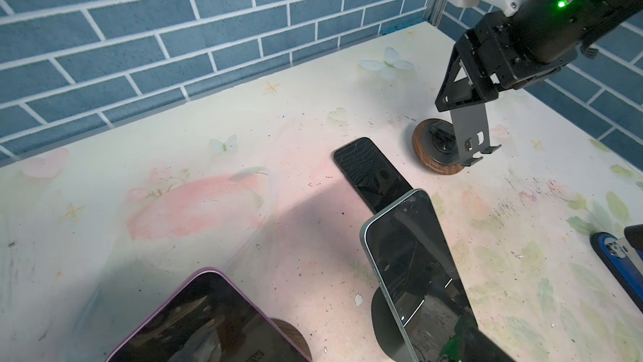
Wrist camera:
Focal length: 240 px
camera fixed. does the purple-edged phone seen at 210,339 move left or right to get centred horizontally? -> right
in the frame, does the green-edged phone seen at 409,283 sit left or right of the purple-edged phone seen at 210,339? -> right
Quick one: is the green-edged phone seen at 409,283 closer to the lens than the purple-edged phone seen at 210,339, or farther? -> farther
